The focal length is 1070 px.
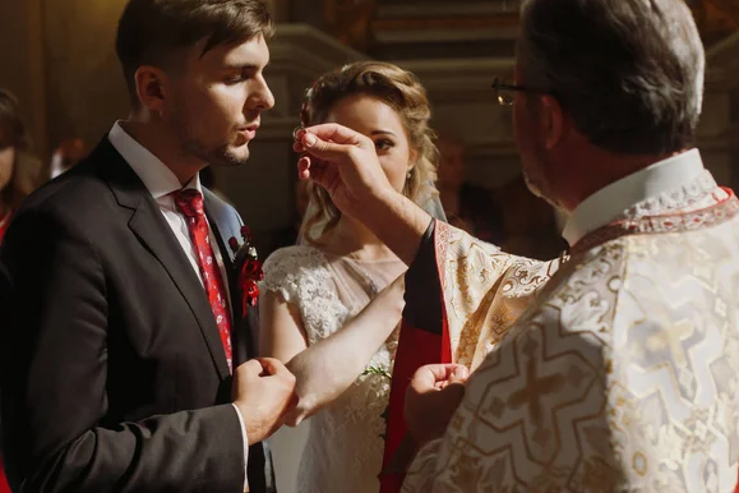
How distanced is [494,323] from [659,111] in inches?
33.1

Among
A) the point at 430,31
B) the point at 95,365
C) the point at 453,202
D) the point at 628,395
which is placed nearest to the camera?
the point at 628,395

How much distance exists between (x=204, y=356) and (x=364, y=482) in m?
0.89

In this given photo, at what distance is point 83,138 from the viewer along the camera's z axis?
5922 mm

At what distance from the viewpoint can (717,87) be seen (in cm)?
606

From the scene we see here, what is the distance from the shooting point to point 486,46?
6395 millimetres

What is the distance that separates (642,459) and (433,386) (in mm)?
457

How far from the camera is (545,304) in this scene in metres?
1.54

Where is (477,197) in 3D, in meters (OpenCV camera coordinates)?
(0.54, -0.25, 5.35)

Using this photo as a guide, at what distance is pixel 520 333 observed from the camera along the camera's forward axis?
1.55 metres

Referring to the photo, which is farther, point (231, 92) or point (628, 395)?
point (231, 92)

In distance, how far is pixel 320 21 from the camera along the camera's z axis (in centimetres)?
625

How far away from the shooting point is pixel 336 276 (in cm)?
287

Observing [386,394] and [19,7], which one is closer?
[386,394]

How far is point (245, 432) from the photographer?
190 cm

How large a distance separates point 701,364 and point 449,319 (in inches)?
32.7

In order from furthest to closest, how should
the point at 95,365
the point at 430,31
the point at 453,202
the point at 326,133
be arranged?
1. the point at 430,31
2. the point at 453,202
3. the point at 326,133
4. the point at 95,365

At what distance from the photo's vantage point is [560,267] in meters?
1.63

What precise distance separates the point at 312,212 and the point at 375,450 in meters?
0.74

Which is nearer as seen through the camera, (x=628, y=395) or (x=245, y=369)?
(x=628, y=395)

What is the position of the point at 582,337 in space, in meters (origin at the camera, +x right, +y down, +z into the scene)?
(0.29, 0.13, 1.47)

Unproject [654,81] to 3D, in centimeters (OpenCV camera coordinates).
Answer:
(40, -23, 150)

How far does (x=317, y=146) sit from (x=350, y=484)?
0.91 m
